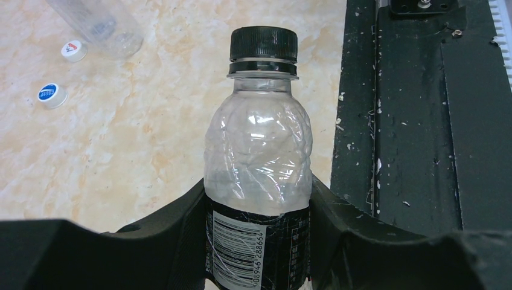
(1) The loose white cap at (73,51) less wide than 60 mm?
[A] Yes [B] No
Solution: A
(2) Please report the distance between the lens and the loose blue cap at (51,95).
[A] 582 mm [B] 1795 mm [C] 331 mm [D] 1022 mm
Solution: C
(3) What depth does the camera see the black cap at (263,45) at?
[A] 104 mm [B] 19 mm [C] 59 mm [D] 34 mm
Solution: A
